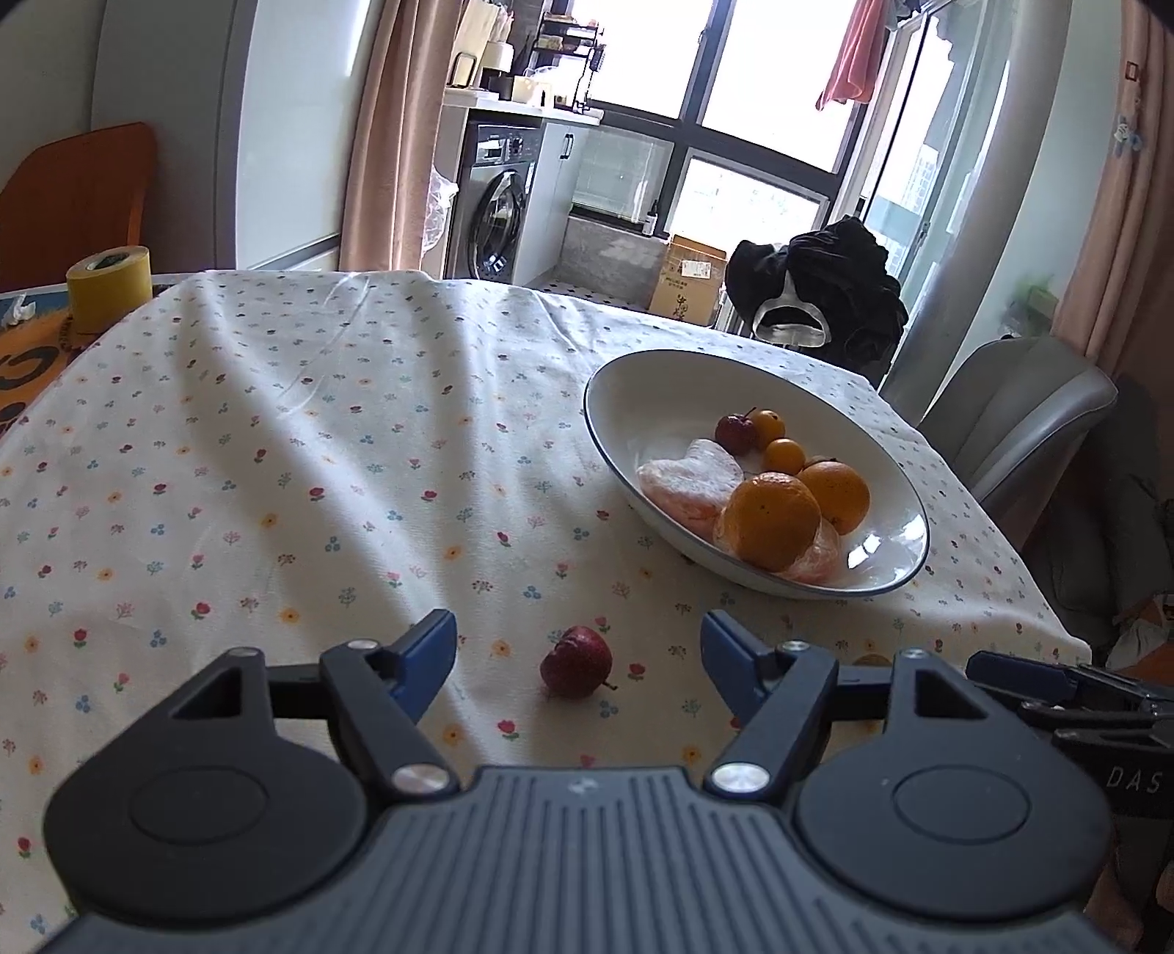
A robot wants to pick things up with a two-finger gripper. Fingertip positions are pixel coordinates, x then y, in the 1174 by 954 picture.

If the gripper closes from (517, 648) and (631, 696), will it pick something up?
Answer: Yes

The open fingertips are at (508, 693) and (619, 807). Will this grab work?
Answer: No

